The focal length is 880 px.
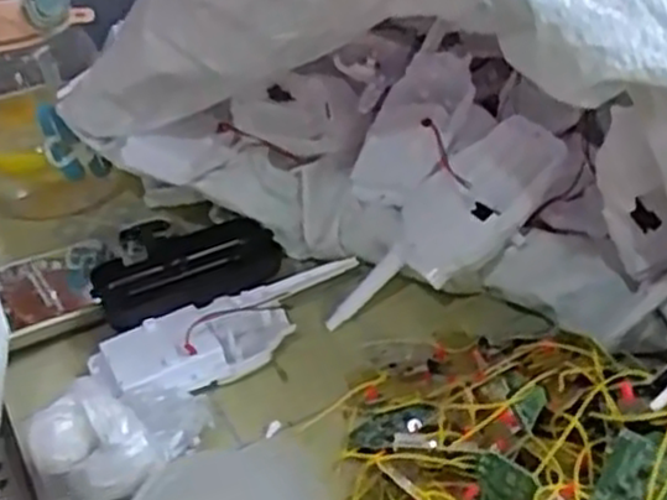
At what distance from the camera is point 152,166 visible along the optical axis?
22.17 inches

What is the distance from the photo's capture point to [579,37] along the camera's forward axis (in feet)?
1.08

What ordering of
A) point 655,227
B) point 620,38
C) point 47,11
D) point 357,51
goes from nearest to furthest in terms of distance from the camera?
point 620,38 → point 655,227 → point 47,11 → point 357,51

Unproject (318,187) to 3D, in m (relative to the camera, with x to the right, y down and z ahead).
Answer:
(-0.010, -0.041, 0.577)

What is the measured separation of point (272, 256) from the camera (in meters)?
0.54

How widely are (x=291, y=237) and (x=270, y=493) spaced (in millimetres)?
223

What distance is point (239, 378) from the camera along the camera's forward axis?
0.49 meters

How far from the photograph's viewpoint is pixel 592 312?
0.49 metres

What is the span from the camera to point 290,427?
0.47m

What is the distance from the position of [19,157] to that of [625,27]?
449 mm

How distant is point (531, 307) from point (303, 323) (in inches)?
5.21

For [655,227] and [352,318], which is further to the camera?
[352,318]

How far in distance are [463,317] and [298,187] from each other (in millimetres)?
140

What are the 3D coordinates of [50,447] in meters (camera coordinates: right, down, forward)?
(-0.133, 0.093, 0.414)

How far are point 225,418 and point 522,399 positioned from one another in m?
0.16

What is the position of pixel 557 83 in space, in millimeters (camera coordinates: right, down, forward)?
(87, -65, 343)

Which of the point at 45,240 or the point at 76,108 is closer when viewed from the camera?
the point at 76,108

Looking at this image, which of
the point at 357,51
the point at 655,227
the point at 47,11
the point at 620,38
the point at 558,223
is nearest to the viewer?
the point at 620,38

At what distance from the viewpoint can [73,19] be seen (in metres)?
0.61

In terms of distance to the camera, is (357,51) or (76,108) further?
(357,51)

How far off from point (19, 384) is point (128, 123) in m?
0.17

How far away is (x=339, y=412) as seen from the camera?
0.47 meters

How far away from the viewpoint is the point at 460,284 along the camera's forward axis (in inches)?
20.46
